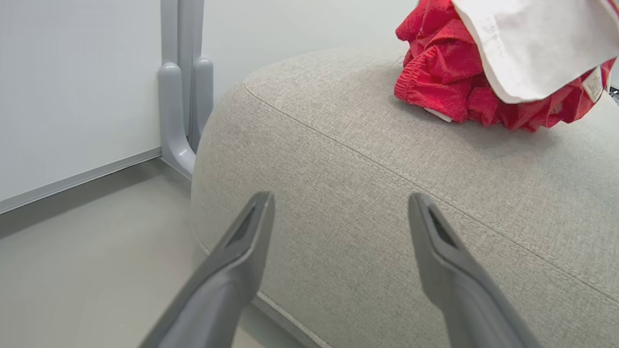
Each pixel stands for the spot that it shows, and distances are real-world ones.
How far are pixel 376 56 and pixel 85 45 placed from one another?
40.4cm

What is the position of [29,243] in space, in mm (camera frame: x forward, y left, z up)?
(537, 442, -110)

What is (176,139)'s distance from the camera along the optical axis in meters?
0.67

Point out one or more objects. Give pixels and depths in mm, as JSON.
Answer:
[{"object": "grey post", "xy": [182, 85], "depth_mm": 654}, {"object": "grey seat", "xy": [515, 214], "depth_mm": 264}]

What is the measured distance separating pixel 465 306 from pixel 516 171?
0.897 feet

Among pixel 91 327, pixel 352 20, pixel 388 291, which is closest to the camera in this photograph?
pixel 388 291

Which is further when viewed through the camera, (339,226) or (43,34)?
(43,34)

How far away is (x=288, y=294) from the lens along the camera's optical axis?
0.38 meters

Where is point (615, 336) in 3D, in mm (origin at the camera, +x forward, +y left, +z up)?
(215, -227, -119)

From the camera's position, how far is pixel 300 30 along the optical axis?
32.64 inches

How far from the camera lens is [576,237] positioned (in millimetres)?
249

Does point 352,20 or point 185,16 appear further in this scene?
point 352,20

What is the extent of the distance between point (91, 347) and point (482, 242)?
0.49 metres

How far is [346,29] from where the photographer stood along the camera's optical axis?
0.98 metres

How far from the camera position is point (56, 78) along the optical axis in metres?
0.48

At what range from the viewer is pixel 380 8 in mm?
1055

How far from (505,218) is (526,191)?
0.04 metres

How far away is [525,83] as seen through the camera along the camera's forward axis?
0.29 metres
